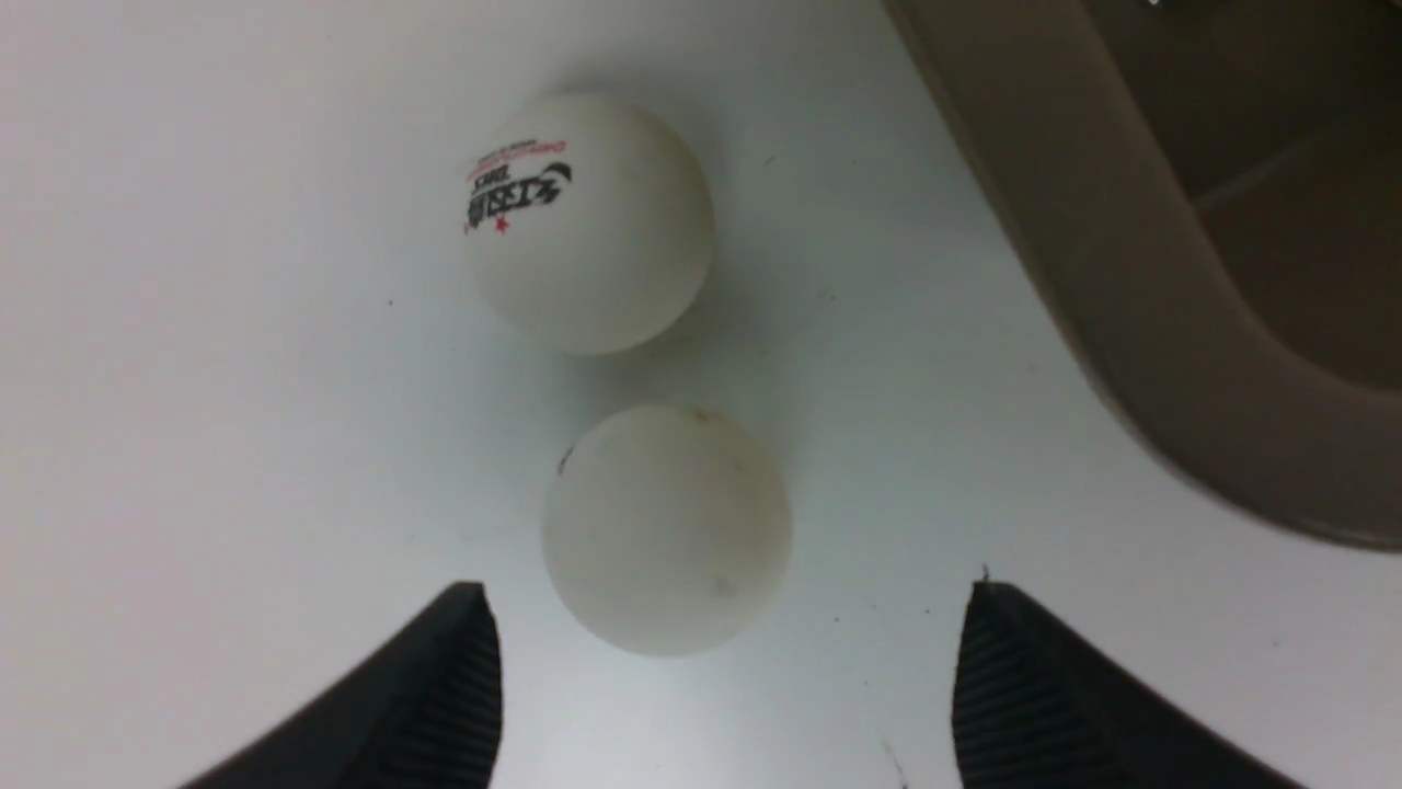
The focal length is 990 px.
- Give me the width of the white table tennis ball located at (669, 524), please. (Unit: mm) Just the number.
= 38
